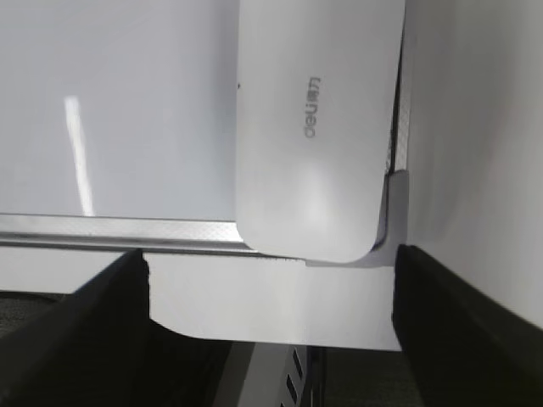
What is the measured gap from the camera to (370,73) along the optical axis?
16.3 cm

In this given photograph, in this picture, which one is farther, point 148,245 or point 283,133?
point 148,245

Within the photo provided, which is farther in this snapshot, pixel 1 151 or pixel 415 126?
pixel 1 151

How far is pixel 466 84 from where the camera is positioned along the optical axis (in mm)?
192

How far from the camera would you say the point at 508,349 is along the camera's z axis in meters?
0.072

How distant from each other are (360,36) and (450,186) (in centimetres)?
9.1

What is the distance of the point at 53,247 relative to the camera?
245 millimetres

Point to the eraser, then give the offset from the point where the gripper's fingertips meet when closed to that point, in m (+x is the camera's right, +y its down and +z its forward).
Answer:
(314, 128), offset (0.018, -0.050, 0.050)

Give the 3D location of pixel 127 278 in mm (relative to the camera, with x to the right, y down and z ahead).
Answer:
(-36, 22, 102)

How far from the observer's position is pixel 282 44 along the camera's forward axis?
16.7 cm

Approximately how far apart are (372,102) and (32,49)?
0.565ft

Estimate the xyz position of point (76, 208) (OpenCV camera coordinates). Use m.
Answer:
(-0.110, 0.011, 0.234)

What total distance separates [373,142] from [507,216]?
3.49 inches

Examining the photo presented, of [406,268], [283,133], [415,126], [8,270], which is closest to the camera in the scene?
[406,268]

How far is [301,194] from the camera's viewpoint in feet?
0.587

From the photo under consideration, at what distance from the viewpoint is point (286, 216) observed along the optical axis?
0.183 m

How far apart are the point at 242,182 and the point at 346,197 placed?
46 millimetres

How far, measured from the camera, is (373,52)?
0.161 m
